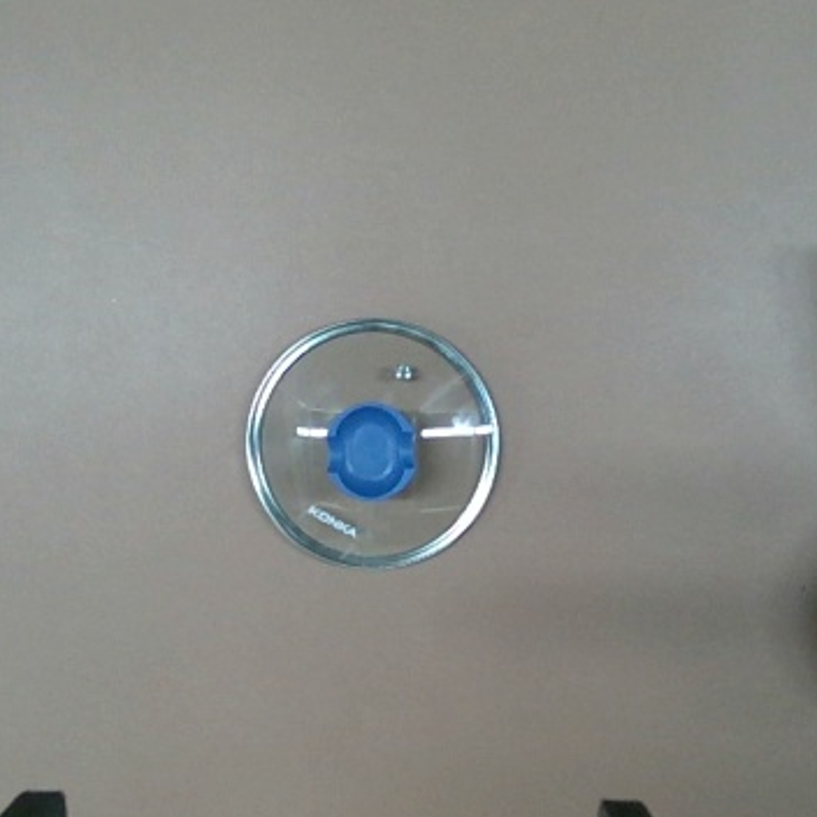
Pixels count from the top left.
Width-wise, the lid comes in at 17.3cm.
